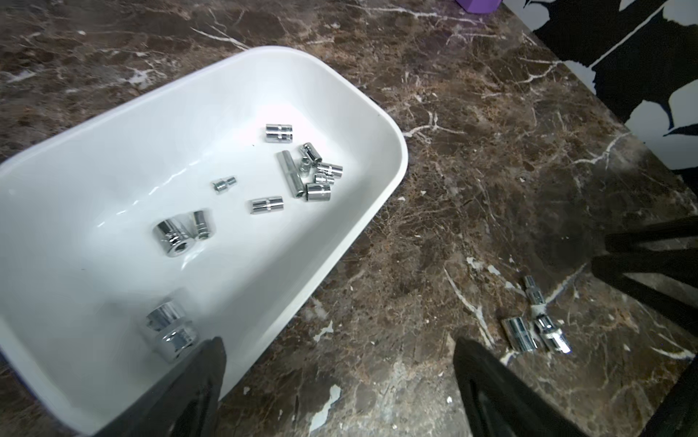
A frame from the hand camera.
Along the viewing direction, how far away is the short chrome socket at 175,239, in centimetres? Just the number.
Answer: 17.6
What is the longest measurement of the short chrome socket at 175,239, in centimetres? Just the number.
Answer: 2.6
